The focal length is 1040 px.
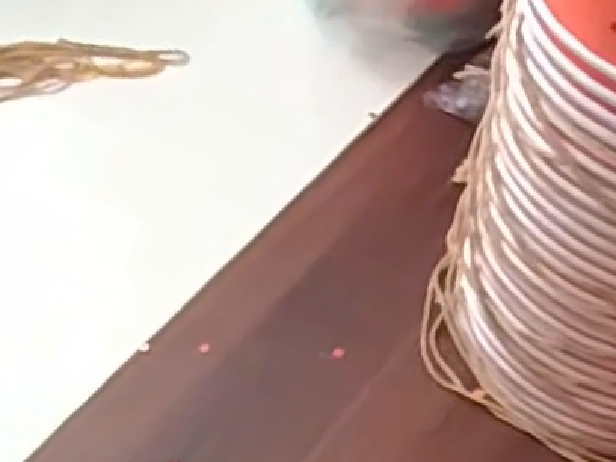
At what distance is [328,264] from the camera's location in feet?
1.852

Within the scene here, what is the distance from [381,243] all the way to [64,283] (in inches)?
10.57

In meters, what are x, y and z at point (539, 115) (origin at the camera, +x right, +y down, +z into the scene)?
(0.091, -0.046, 0.409)

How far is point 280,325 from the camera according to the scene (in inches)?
21.09

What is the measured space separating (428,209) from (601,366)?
0.179m

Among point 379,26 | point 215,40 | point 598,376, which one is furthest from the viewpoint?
point 215,40

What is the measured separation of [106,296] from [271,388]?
0.282 meters

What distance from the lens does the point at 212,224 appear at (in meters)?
0.780

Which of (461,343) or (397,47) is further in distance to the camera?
(397,47)

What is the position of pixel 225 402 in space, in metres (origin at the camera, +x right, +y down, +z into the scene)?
(-0.039, 0.081, 0.497)

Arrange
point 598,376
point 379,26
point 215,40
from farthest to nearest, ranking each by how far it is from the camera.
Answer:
point 215,40 → point 379,26 → point 598,376

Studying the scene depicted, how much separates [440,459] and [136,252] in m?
0.348

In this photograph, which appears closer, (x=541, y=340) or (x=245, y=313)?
(x=541, y=340)

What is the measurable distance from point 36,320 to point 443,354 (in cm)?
32.7

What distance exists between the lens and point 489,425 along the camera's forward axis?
49.3 centimetres

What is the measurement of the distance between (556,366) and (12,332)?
0.400 metres

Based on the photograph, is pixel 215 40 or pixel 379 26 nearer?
pixel 379 26

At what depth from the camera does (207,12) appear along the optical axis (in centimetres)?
81.9

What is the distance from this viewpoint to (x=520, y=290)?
460 millimetres

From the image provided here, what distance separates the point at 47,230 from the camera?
0.726 metres

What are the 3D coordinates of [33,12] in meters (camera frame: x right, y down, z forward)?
(-0.195, -0.156, 0.752)

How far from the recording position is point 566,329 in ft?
1.470

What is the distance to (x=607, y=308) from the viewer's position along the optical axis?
0.432m
